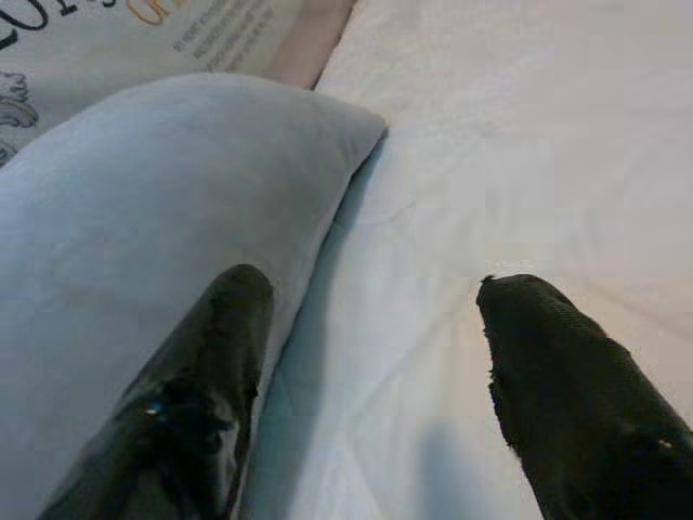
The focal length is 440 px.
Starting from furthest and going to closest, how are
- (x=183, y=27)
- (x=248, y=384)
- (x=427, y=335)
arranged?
(x=183, y=27), (x=427, y=335), (x=248, y=384)

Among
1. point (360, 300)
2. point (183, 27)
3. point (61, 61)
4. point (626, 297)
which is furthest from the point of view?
point (183, 27)

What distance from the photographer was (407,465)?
15.9 centimetres

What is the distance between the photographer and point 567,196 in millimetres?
195

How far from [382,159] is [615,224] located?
192 mm

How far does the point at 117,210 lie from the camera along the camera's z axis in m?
0.198

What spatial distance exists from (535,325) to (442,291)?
0.125 m

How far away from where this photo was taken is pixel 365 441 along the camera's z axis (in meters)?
0.177

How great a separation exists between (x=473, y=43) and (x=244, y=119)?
0.223 m

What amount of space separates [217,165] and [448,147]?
0.146 m

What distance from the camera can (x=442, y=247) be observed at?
22.5cm

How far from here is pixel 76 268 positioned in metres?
0.176

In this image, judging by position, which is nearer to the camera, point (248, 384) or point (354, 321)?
point (248, 384)

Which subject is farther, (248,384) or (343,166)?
(343,166)

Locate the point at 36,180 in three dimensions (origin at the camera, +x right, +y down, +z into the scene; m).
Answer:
(-0.141, -0.036, 0.203)

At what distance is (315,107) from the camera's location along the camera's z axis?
1.032ft

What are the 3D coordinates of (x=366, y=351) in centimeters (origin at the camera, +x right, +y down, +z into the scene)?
(1.0, 4.4, 20.9)

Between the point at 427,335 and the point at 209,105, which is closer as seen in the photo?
the point at 427,335

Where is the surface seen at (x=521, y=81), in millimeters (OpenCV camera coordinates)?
(114, -114, 285)

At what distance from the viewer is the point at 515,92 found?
27.9cm

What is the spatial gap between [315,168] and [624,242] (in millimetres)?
182

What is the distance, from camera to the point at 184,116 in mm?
251

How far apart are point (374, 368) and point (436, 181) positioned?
0.415 ft
